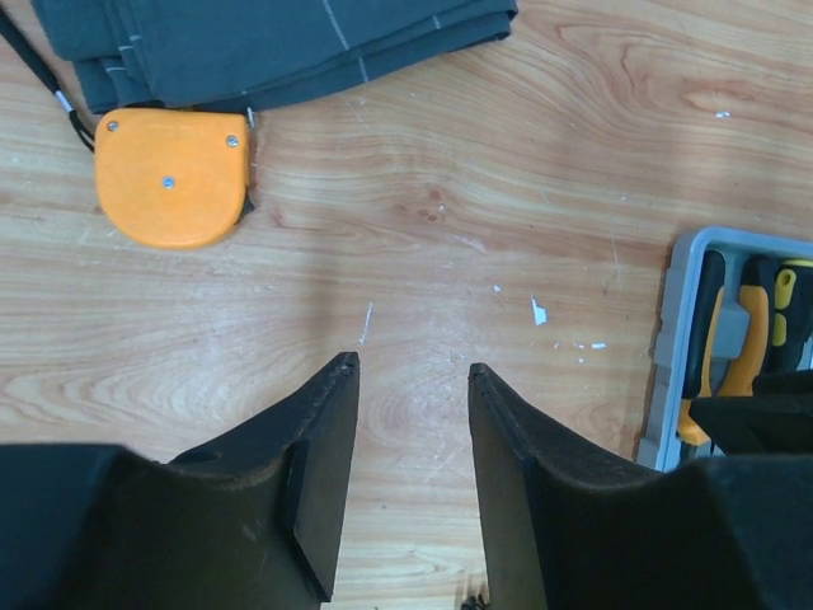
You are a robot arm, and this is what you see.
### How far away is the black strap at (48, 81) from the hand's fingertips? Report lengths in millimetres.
196 mm.

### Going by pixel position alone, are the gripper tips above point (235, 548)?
Yes.

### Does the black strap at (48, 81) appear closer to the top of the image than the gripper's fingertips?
Yes.

